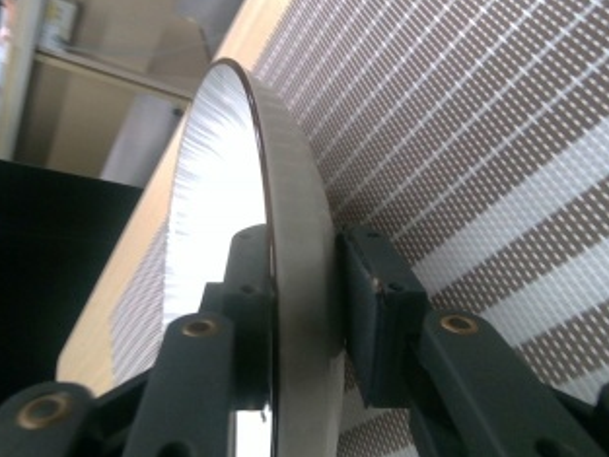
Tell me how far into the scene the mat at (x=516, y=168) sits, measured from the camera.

0.116 m, roughly.

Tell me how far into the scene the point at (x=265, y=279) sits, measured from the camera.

0.081 m, roughly.

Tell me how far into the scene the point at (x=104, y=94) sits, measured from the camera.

1.439 m, roughly.

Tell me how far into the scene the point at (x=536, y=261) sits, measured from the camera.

0.110 m, roughly.

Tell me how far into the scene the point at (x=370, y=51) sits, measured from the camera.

0.163 m, roughly.

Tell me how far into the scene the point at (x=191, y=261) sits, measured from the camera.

0.222 m, roughly.

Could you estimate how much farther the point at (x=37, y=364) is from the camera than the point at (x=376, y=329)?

1.161 m, approximately.

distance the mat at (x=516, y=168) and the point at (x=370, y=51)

It's about 0.076 m.

